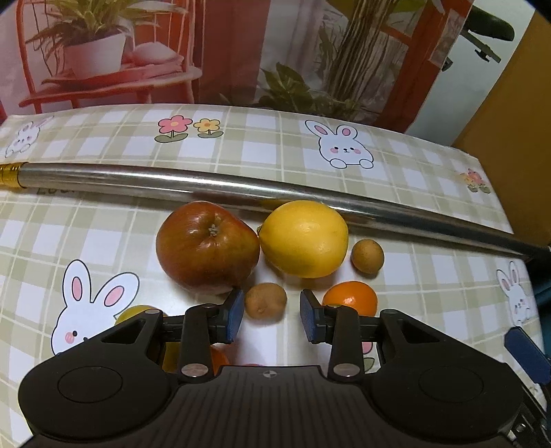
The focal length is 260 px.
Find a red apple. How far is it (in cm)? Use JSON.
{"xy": [206, 246], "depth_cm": 14.1}
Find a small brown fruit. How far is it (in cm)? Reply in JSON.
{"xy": [265, 299], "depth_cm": 16.1}
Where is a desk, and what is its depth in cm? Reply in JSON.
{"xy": [103, 221], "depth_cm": 19.1}
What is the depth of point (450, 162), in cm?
32.9
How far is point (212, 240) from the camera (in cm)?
14.2
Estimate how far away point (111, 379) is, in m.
0.049
